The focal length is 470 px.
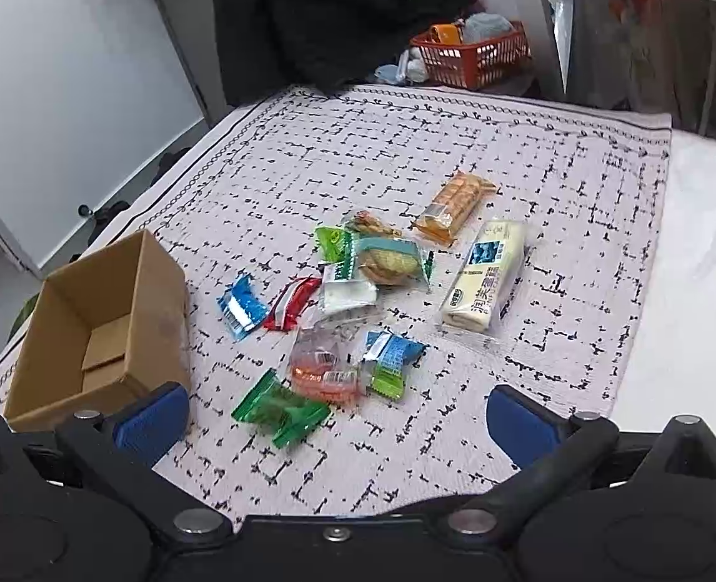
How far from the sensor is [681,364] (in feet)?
1.017

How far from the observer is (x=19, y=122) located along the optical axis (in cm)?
111.3

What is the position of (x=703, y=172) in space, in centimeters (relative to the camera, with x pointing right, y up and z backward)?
(41.0, 13.5, -42.6)

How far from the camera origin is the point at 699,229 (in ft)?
1.266

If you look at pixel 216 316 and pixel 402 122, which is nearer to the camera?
pixel 216 316

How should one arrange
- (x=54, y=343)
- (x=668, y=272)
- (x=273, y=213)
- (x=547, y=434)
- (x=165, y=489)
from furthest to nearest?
1. (x=273, y=213)
2. (x=54, y=343)
3. (x=668, y=272)
4. (x=547, y=434)
5. (x=165, y=489)

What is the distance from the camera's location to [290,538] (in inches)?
2.19

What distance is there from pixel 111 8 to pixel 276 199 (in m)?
1.320

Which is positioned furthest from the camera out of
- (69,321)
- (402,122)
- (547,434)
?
(402,122)

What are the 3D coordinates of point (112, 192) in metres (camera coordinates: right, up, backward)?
(-0.889, 0.353, -1.501)

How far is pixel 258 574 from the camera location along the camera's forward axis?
0.048 meters

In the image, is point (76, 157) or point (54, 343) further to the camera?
point (76, 157)

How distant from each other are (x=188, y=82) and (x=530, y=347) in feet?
5.708

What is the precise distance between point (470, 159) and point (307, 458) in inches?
15.00

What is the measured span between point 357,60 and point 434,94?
162mm

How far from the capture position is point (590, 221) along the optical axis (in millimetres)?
422

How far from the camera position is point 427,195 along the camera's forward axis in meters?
0.506

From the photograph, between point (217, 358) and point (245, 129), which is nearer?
point (217, 358)

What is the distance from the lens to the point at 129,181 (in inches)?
60.81

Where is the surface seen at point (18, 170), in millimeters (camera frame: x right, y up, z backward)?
(-1080, 378, -1162)

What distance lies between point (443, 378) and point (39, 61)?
5.019ft

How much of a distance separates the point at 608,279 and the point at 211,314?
15.45 inches

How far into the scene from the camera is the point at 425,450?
32.0 cm
